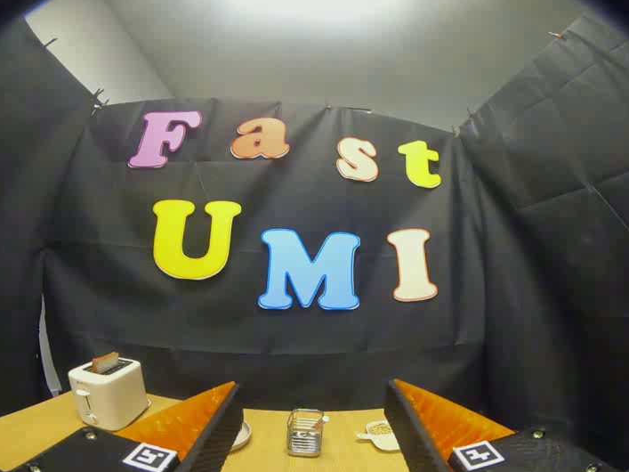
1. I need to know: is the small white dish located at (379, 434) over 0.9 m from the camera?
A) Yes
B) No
B
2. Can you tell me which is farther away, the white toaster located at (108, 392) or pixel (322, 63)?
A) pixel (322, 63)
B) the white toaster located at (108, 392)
A
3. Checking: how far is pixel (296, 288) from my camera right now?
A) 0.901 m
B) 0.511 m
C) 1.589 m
A
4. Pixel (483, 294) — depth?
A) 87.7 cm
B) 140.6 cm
A
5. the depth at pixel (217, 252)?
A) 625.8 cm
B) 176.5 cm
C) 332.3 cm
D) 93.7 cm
D
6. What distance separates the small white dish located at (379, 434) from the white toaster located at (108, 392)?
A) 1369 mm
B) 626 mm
B
